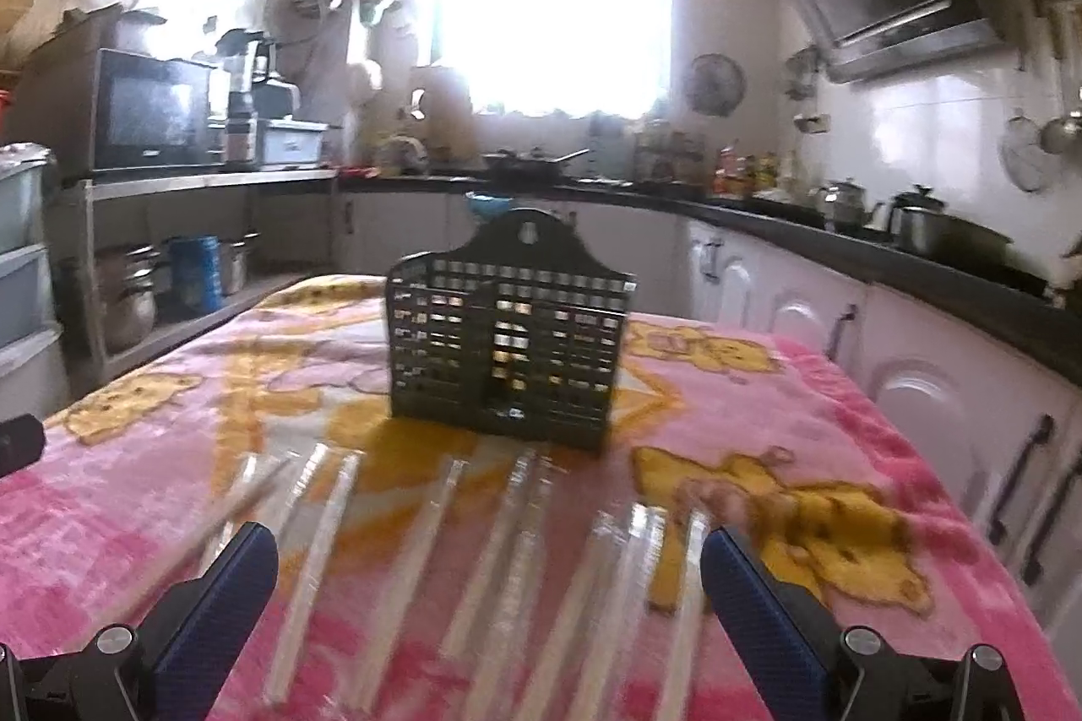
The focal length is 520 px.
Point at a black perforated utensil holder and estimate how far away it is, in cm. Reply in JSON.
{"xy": [508, 356], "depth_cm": 36.9}
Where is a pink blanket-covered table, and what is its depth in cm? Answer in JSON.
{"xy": [874, 592], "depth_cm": 22.3}
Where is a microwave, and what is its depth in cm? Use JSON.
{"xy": [154, 107], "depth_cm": 82.6}
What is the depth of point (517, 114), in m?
2.13
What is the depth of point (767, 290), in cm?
94.0
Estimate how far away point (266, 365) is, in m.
0.50
